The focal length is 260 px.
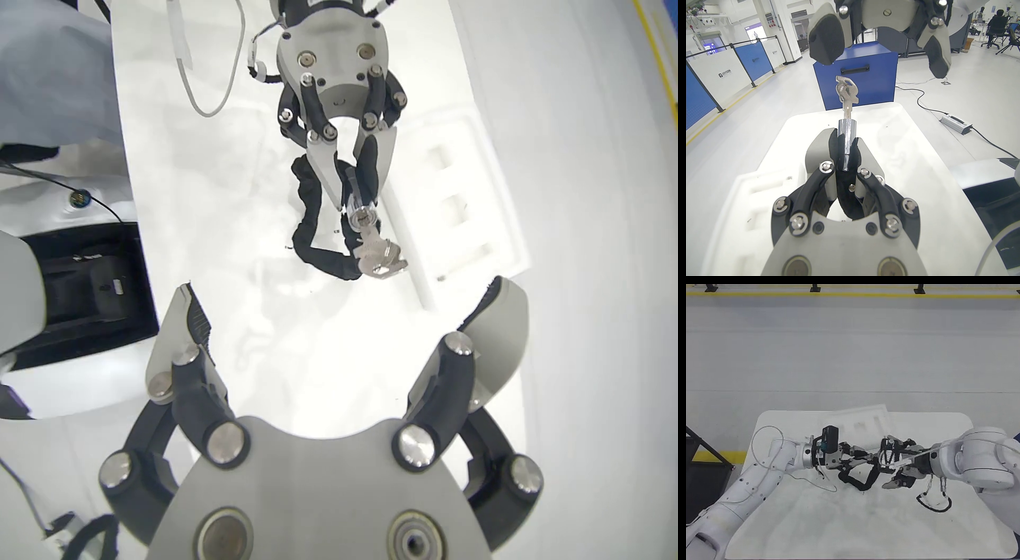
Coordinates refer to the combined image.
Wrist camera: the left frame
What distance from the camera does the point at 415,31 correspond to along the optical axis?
0.448m

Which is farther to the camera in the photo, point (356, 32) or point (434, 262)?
point (434, 262)

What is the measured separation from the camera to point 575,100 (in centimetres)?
126.3

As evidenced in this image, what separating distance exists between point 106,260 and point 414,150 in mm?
792

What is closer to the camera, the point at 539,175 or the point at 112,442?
the point at 112,442

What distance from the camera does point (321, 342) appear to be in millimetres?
410

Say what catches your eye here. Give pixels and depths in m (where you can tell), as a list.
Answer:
- black sleeved cable [317,253]
- key [378,259]
- lock [361,215]: 0.168 m

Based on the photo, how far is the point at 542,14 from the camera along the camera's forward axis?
1240 millimetres

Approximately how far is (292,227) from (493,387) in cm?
36.6

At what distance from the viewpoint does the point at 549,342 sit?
3.904 feet

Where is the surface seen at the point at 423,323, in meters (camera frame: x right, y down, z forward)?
(0.157, 0.107, 0.444)

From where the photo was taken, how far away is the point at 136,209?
362mm

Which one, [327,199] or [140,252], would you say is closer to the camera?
[327,199]

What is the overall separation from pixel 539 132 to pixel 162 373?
5.636 feet

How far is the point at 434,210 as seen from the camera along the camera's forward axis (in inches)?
16.50

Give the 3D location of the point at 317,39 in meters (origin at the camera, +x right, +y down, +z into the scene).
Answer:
(-0.011, -0.148, 0.163)

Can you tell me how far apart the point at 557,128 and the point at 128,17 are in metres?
1.750

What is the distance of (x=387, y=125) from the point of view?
0.183 m
